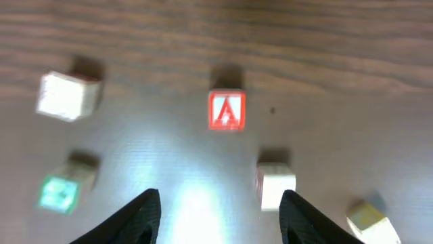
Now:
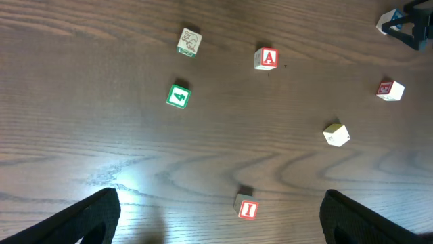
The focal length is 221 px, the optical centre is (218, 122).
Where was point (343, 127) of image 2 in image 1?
[385, 224]
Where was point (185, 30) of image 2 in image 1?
[48, 76]
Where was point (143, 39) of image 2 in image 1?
[2, 89]
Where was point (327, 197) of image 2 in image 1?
on the gripper
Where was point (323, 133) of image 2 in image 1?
[347, 220]
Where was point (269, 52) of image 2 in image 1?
[226, 102]
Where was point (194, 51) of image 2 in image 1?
[73, 115]
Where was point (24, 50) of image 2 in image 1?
out of view
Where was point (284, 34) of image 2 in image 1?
[271, 49]
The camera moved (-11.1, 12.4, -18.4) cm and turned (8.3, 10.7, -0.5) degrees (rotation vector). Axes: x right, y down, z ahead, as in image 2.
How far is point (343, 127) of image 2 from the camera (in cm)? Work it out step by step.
In image 1: (385, 224)
Lens distortion: small
Corrected for the turn = (385, 224) rotated by (-8.3, -10.7, 0.5) degrees = (336, 252)
Shift in y = 252 - 127 = 125 px
Pixels from centre = 252 - 122 = 130 px
Depth = (focal length × move down - pixels from centre × move ahead) / shift = (221 × 12.4 - 130 × (-18.4)) / 125 = (2740.4 - (-2392)) / 125 = 5132.4 / 125 = 41.1 cm
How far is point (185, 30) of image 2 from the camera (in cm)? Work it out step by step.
In image 1: (48, 76)
Lens distortion: small
Corrected for the turn = (48, 76) rotated by (-8.3, -10.7, 0.5) degrees = (-24, 101)
Shift in x = -24 - 185 = -209 px
Pixels from centre = -24 - 218 = -242 px
Depth = (focal length × move right - pixels from centre × move ahead) / shift = (221 × (-11.1) - (-242) × (-18.4)) / (-209) = (-2453.1 - 4452.8) / (-209) = -6905.9 / (-209) = 33.0 cm
